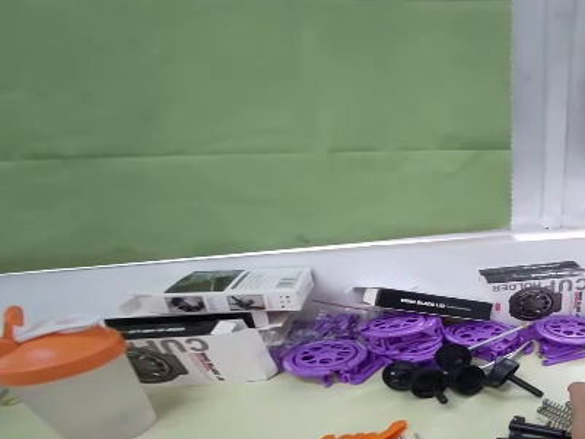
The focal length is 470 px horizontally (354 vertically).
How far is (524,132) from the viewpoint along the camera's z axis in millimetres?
647

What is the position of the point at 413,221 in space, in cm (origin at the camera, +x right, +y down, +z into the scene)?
(15.2, -0.5, 65.8)

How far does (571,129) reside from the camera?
2.056 ft

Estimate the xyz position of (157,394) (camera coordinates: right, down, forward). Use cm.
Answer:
(-15.2, 26.5, 60.8)

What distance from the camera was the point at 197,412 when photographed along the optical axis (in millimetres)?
547

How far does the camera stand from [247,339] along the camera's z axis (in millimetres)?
568

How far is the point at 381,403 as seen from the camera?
47.4 cm

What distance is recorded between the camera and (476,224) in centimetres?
63.4

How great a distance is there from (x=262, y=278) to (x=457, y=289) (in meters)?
0.25

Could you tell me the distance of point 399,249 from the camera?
636 millimetres

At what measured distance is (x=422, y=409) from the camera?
44.1 centimetres

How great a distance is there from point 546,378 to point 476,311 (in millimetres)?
155

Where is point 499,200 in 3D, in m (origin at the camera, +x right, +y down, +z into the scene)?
(0.260, -0.048, 0.612)

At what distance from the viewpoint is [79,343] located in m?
0.51
